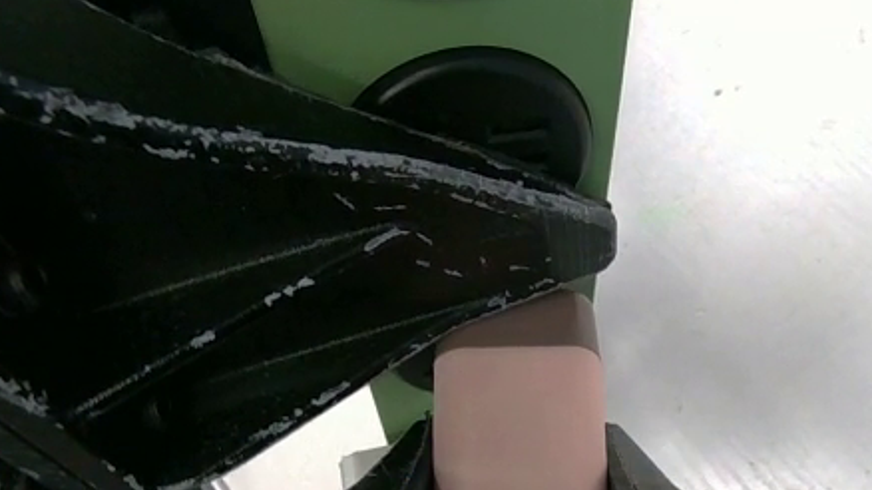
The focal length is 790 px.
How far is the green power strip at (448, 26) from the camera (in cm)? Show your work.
Real size ≈ 4.3 cm
Opposite edges: (259, 26), (628, 26)
Apparent size = 628 - 259 = 369 px
Distance from the camera = focal length × real size / apparent size = 790 × 4.3 / 369 = 9.2 cm
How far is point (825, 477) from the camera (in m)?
0.269
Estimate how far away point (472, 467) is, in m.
0.115
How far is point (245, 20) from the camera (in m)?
0.116
